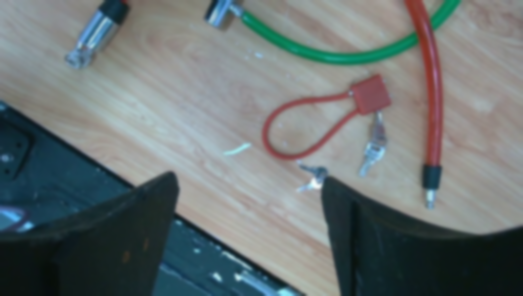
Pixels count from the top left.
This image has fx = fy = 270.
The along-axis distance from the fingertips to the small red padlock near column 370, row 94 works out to 0.127 metres.
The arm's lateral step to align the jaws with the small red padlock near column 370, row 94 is 0.117 metres to the right.
